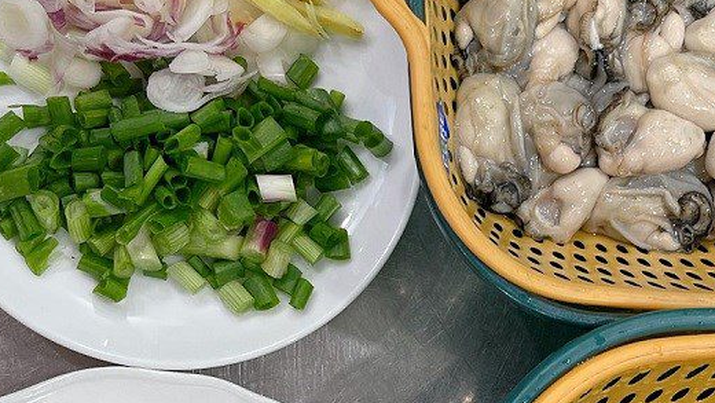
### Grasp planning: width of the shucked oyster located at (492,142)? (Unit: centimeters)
2.8 cm

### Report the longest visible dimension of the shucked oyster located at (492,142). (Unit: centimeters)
5.4 cm

